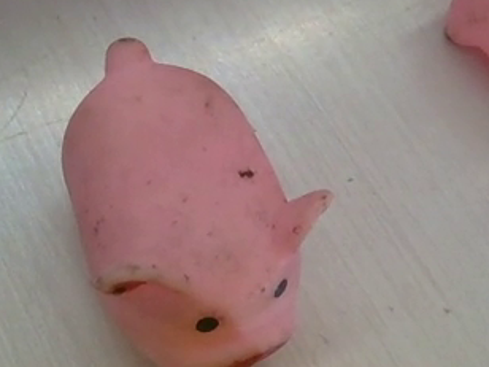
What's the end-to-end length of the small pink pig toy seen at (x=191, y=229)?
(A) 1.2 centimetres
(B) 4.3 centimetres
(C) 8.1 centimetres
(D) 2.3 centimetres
(B) 4.3 centimetres

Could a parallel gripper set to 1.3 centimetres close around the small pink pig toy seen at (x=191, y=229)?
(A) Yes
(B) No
(B) No

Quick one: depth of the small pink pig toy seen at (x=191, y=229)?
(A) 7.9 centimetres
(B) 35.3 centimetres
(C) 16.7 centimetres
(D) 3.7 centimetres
(A) 7.9 centimetres

